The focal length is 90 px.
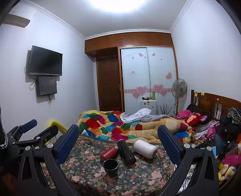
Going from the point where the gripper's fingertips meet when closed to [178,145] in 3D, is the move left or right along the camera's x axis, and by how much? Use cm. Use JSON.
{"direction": "right", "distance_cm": 6.0}

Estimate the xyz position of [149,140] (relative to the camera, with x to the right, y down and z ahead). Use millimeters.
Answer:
(291, 367, 761)

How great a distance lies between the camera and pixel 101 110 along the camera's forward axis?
10.731ft

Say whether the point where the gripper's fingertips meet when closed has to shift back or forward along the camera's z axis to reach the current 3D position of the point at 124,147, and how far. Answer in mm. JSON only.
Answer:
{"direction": "forward", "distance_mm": 373}

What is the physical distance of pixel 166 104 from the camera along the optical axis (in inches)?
86.54

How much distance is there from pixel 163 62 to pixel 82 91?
89.76 inches

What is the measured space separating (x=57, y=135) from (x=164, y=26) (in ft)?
11.356

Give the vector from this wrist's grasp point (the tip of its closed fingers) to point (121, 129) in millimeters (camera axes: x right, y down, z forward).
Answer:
(46, 299, 902)

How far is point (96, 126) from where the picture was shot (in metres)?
1.006

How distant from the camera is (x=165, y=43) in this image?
6.395 ft

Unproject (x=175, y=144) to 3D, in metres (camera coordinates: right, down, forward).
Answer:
(0.060, 0.047, 0.075)

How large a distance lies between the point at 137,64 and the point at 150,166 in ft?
7.443

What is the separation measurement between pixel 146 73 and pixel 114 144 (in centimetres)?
198.7

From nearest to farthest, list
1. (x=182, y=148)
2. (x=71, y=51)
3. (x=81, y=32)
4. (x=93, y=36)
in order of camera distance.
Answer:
(x=182, y=148), (x=71, y=51), (x=81, y=32), (x=93, y=36)

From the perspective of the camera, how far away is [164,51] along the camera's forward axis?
2.012 meters

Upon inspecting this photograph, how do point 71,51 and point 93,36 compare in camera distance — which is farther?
point 93,36

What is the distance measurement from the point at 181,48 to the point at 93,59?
109.35 inches

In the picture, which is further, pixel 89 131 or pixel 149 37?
pixel 149 37

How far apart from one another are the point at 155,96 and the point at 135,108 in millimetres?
613

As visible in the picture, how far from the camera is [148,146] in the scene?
453 millimetres

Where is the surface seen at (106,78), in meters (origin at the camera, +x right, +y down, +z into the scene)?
(-0.366, -0.713, 3.062)

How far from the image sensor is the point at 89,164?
0.431m

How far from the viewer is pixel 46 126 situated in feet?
3.667

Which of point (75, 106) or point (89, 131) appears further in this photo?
point (75, 106)

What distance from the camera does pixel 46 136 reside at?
10.6 cm

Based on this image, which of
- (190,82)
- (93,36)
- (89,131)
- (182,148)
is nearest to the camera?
(182,148)

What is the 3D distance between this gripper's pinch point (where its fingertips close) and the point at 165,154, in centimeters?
57.9
